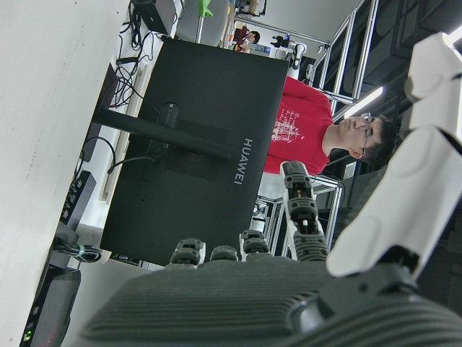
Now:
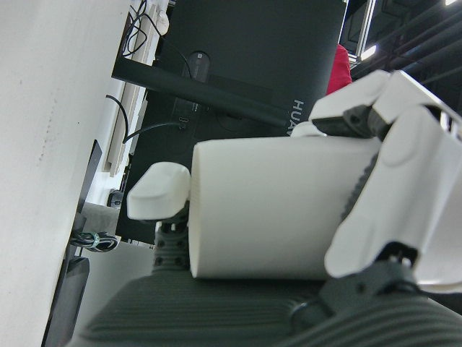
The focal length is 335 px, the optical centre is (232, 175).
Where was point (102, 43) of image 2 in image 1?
[78, 102]
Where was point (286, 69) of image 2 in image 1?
[239, 115]
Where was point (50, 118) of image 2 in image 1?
[34, 151]
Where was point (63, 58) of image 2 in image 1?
[44, 114]
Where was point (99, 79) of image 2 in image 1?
[78, 126]
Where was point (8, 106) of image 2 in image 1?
[3, 143]
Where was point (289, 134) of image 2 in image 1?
[240, 166]
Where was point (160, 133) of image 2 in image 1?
[138, 166]
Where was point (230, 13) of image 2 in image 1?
[195, 72]
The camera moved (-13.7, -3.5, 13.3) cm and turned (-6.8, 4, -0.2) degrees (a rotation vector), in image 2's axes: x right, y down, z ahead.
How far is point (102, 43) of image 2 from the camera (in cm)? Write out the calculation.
Same point in image 1: (78, 102)
Lens distortion: small
With the camera's turn undone = (78, 102) rotated by (6.8, -4, 0.2) degrees = (43, 55)
Shift in x = 43 − 102 = -59 px
Pixels from centre = 43 − 232 = -189 px
Depth = (focal length × move right − pixels from centre × move ahead) / shift = (335 × (-13.7) − (-189) × 13.3) / (-59) = (-4589.5 − (-2513.7)) / (-59) = -2075.8 / (-59) = 35.2 cm
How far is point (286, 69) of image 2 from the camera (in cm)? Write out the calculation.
Same point in image 1: (239, 115)
Lens distortion: small
With the camera's turn undone = (239, 115) rotated by (6.8, -4, 0.2) degrees = (216, 73)
Shift in x = 216 − 286 = -70 px
Pixels from centre = 216 − 232 = -16 px
Depth = (focal length × move right − pixels from centre × move ahead) / shift = (335 × (-13.7) − (-16) × 13.3) / (-70) = (-4589.5 − (-212.8)) / (-70) = -4376.7 / (-70) = 62.5 cm
